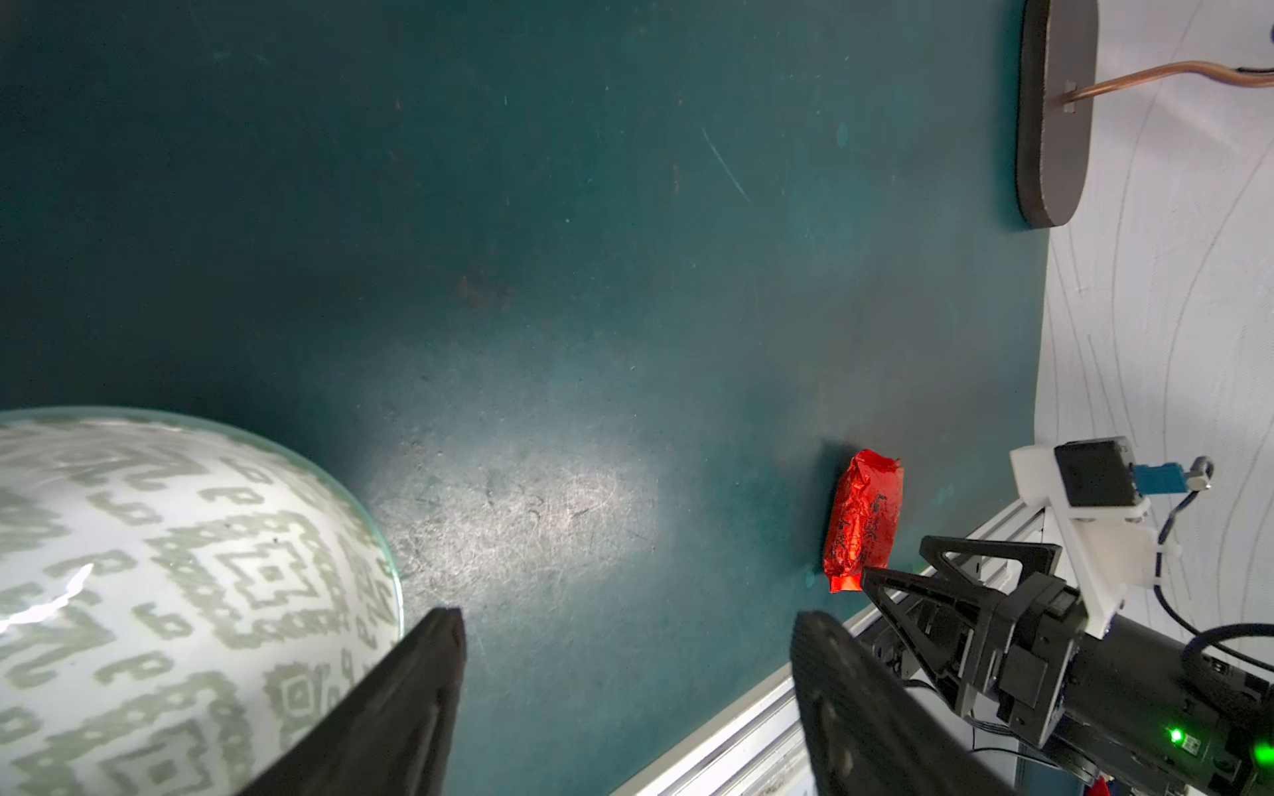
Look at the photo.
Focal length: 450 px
Along whichever side is longest, how long is the red tea bag? Roughly is fine.
approx. 9 cm

In terms of depth, which comes first from the camera: the red tea bag or the patterned bowl?
the patterned bowl

